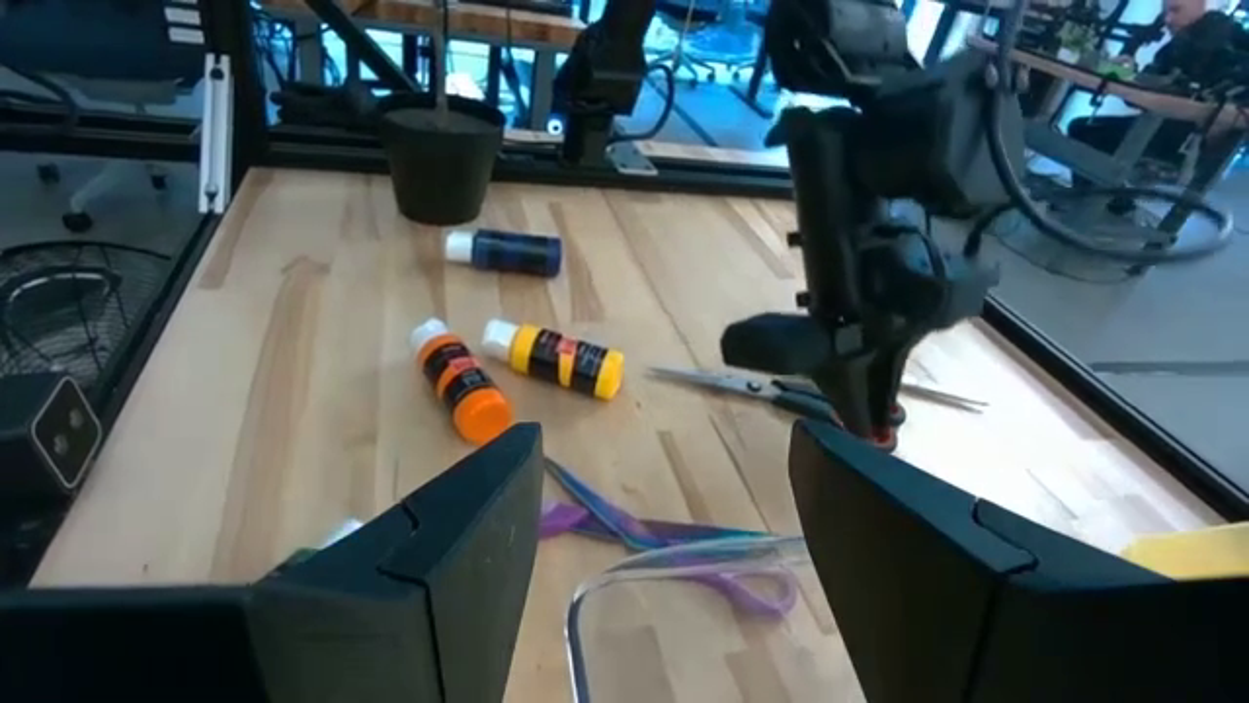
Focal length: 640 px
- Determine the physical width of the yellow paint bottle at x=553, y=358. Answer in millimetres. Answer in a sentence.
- The real width of the yellow paint bottle at x=553, y=358 is roughly 32 millimeters.
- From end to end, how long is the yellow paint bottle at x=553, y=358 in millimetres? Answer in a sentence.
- The real-world length of the yellow paint bottle at x=553, y=358 comes to approximately 103 millimeters.
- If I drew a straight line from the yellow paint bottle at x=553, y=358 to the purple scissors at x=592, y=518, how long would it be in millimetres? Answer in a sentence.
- Measured point to point, the yellow paint bottle at x=553, y=358 and the purple scissors at x=592, y=518 are 121 millimeters apart.
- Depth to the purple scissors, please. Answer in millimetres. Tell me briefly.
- The purple scissors sit 359 millimeters from the camera.
